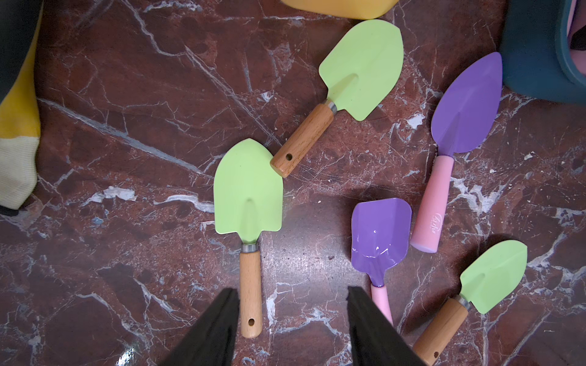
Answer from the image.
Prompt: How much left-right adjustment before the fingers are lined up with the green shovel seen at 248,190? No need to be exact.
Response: 2in to the left.

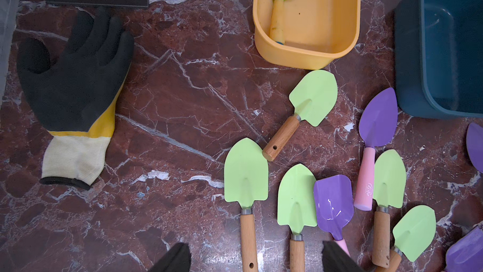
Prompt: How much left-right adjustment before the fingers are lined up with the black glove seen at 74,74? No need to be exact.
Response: 9in to the left.

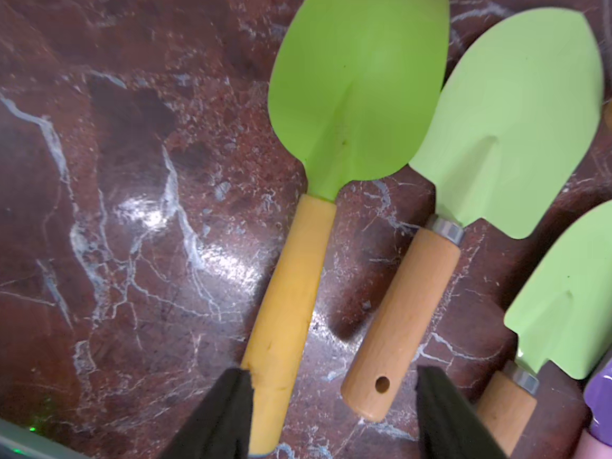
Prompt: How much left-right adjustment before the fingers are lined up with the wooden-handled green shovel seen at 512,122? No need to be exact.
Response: 3in to the right.

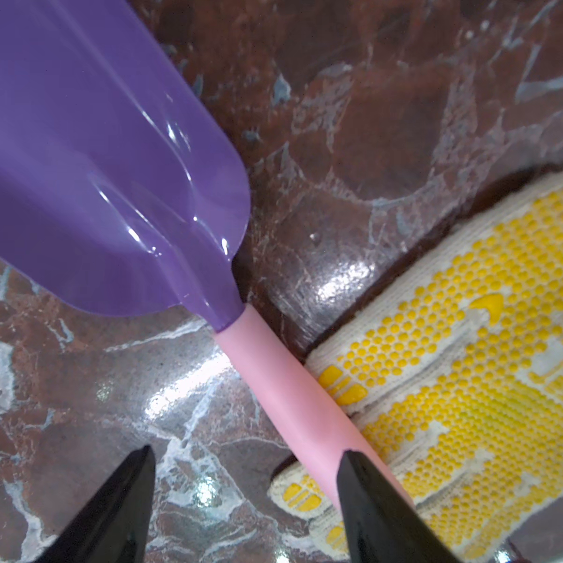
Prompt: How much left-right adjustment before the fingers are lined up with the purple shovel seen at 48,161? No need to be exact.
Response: 2in to the left.

